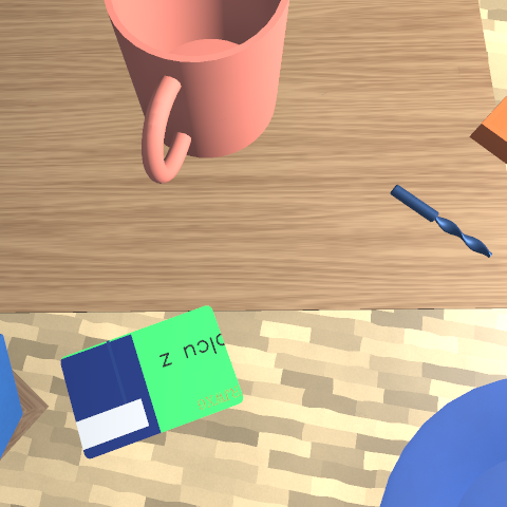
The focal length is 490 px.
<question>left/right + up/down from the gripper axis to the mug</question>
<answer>0.8 inches left / 1.4 inches up</answer>
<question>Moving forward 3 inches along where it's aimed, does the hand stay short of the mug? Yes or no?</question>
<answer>yes</answer>
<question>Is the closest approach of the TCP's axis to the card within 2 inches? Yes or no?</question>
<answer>no</answer>
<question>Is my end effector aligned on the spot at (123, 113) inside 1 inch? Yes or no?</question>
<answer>no</answer>
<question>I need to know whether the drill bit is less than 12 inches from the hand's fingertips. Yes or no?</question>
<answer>yes</answer>
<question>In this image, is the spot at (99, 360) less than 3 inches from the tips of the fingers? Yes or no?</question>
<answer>no</answer>
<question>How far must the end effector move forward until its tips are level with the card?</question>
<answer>roughly 4.9 inches</answer>
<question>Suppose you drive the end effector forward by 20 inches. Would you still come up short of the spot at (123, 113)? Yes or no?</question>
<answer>no</answer>
